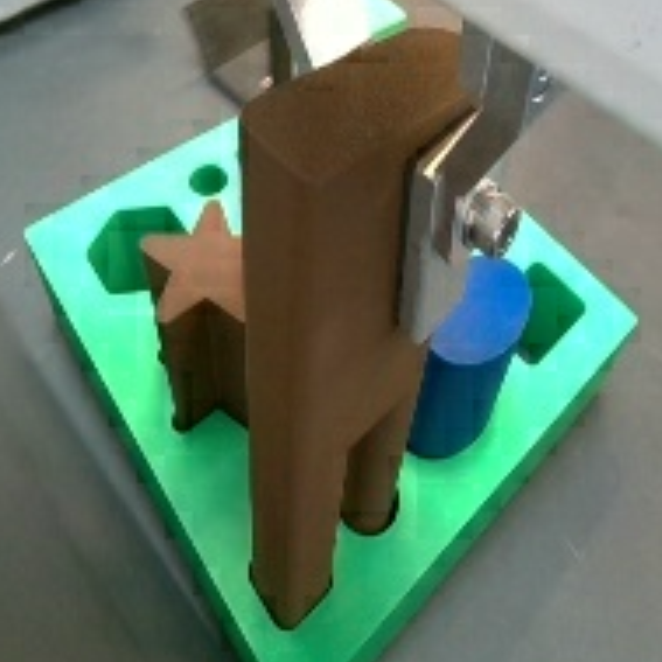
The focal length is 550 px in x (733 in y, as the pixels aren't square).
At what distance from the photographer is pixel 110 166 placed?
39.7cm

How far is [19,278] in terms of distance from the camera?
340 mm

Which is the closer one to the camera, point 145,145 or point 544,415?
point 544,415

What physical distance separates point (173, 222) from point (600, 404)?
254 mm

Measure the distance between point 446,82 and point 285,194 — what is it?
1.72 inches

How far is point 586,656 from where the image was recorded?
0.24 metres

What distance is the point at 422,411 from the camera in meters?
0.22

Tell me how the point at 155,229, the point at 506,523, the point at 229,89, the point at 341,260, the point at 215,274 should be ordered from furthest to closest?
the point at 229,89, the point at 155,229, the point at 506,523, the point at 215,274, the point at 341,260

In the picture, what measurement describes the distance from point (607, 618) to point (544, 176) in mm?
258

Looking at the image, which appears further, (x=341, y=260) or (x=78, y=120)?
(x=78, y=120)

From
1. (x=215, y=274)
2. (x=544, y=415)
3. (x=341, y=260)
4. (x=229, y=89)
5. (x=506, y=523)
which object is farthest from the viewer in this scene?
(x=229, y=89)

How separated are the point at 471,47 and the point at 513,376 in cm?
17.8

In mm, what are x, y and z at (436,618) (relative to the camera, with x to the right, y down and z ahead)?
(49, 101, 249)

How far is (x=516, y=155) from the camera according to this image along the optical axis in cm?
43.2

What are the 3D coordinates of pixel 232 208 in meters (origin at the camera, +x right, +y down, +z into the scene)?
(-0.053, -0.049, 0.301)

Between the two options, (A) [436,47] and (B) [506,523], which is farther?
(B) [506,523]

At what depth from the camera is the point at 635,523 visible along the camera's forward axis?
0.911ft

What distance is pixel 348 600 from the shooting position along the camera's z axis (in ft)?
0.67

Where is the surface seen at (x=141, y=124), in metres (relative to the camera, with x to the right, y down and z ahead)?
(-0.142, -0.116, 0.423)

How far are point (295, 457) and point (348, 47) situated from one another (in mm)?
76

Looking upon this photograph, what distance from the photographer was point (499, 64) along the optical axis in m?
0.10

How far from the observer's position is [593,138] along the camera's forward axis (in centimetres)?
45.2

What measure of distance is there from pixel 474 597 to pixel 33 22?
491 mm
